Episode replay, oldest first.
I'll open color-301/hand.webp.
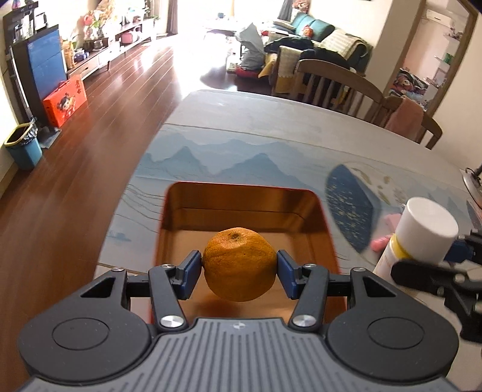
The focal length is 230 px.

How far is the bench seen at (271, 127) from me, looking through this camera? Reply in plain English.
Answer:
I'd estimate 46 centimetres.
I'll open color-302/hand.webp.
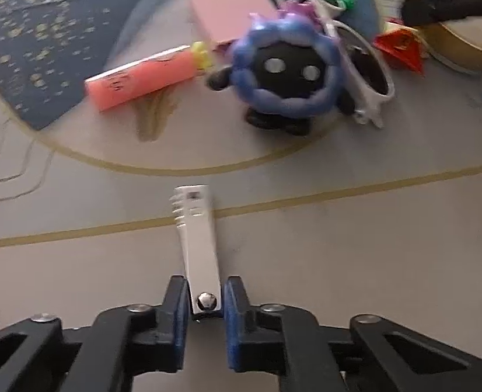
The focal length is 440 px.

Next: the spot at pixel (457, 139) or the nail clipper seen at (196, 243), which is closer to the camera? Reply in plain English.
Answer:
Looks like the nail clipper seen at (196, 243).
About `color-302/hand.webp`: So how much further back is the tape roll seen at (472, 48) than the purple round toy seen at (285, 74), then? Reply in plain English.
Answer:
Depth difference is 5 centimetres.
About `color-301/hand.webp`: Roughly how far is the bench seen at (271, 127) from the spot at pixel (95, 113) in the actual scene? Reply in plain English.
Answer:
It comes to 193 centimetres.
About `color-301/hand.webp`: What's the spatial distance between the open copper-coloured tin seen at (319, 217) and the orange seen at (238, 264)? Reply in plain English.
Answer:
16 centimetres
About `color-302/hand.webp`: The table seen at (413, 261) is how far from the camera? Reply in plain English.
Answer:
19 centimetres or so.
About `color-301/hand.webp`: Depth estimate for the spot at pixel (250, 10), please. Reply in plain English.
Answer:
That's 321 centimetres.
